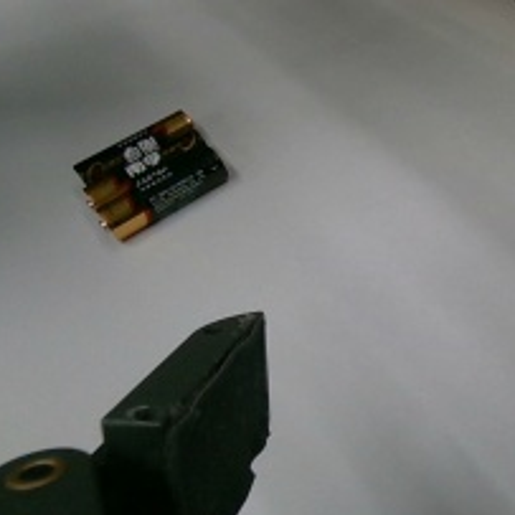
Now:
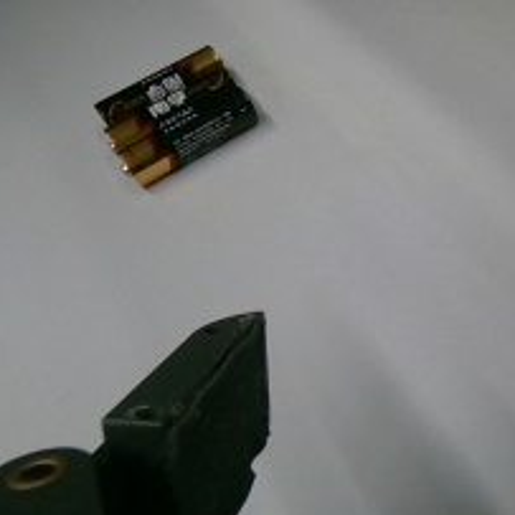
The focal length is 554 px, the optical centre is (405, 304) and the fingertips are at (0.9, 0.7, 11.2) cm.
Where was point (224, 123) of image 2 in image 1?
[197, 180]
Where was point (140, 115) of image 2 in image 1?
[117, 175]
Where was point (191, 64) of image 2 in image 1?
[165, 127]
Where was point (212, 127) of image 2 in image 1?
[185, 185]
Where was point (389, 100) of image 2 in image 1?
[350, 156]
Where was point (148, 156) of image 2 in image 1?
[126, 212]
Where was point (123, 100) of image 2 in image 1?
[100, 161]
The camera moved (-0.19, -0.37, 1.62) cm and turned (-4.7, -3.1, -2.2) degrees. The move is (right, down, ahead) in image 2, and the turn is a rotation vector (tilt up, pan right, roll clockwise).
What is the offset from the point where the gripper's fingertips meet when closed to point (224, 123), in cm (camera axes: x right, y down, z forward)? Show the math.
Match in image 1: (197, 180)
Lens distortion: small
With the camera's turn undone = (197, 180) rotated by (4.7, 3.1, 2.2) degrees = (232, 127)
Parallax in x = 232 - 224 = 8 px, too small to triangulate
Depth by eye ≈ 19.9 cm
Right of the camera = (x - centre x) · depth / focal length = (224 - 405) · 19.9 / 554 = -6.5 cm
Down from the camera = (y - centre y) · depth / focal length = (123 - 304) · 19.9 / 554 = -6.5 cm
Offset = (right, down, depth) - fingertips = (-6.5, -6.5, 19.9) - (0.9, 0.7, 11.2) = (-7.4, -7.2, 8.7) cm
Between the fingers? no
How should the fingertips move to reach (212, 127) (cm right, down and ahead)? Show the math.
Match in image 1: (185, 185)
Lens distortion: small
With the camera's turn undone = (185, 185) rotated by (4.7, 3.1, 2.2) degrees = (220, 131)
Parallax in x = 220 - 212 = 8 px, too small to triangulate
Depth by eye ≈ 19.9 cm
Right of the camera = (x - centre x) · depth / focal length = (212 - 405) · 19.9 / 554 = -6.9 cm
Down from the camera = (y - centre y) · depth / focal length = (127 - 304) · 19.9 / 554 = -6.4 cm
Offset = (right, down, depth) - fingertips = (-6.9, -6.4, 19.9) - (0.9, 0.7, 11.2) = (-7.8, -7.1, 8.7) cm
Between the fingers? no
